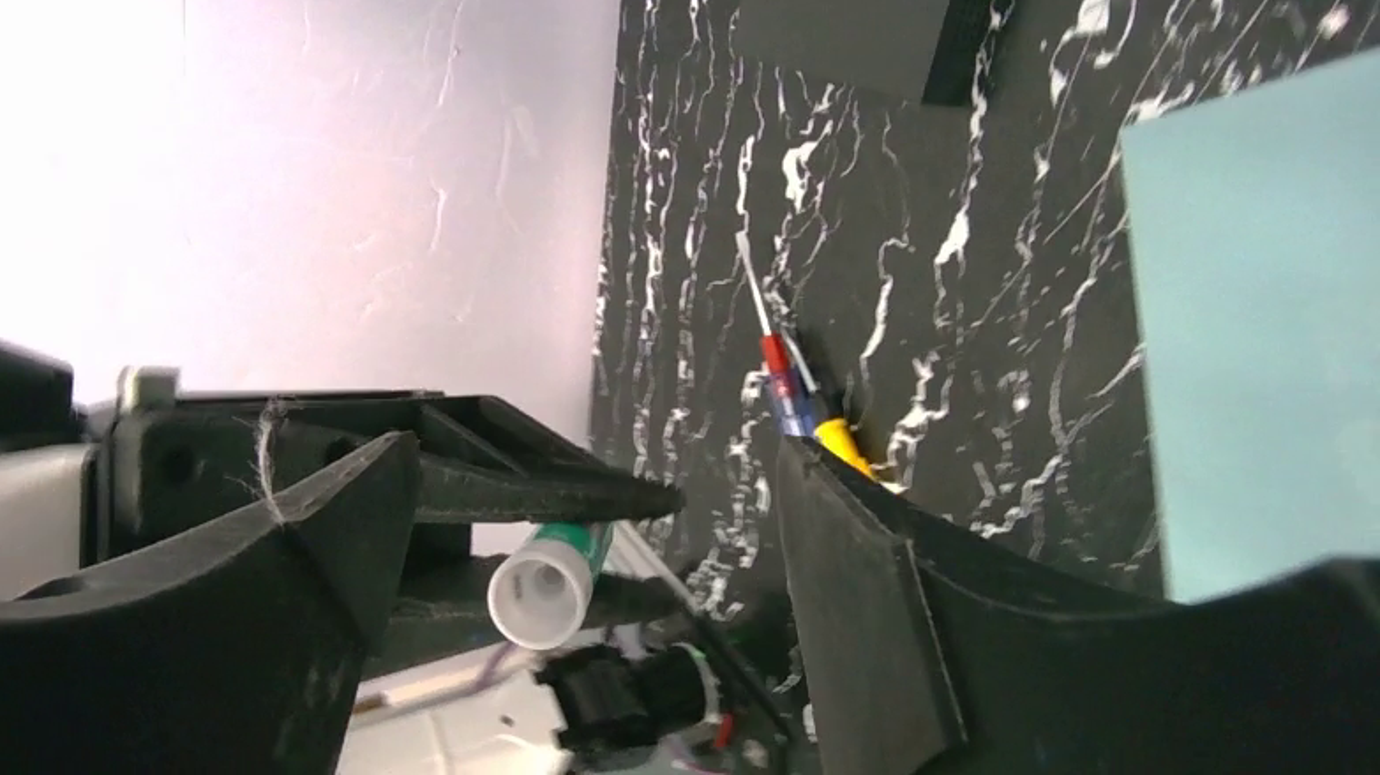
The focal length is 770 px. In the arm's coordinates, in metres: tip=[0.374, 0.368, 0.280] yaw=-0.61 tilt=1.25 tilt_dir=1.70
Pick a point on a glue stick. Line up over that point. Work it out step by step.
Glue stick: pixel (540, 585)
Where the gripper would land: (1260, 374)
Gap right in the picture ~ -0.009 m
Gap up in the picture ~ -0.029 m
Picture right, in the arm's axes = (cos(yaw), sin(yaw)) = (cos(-0.61), sin(-0.61)) = (0.820, -0.573)
Picture up, in the arm's axes = (-sin(yaw), cos(yaw)) = (0.573, 0.820)
Move = gap right * picture right + gap up * picture up = -0.009 * (0.820, -0.573) + (-0.029) * (0.573, 0.820) = (-0.024, -0.019) m
Target = tip + move = (0.374, 0.368) + (-0.024, -0.019) = (0.350, 0.349) m
Distance to move = sqrt((-0.024)**2 + (-0.019)**2) = 0.031 m
Lined up to begin with (within 0.02 m)? 0.031 >= 0.02, so no
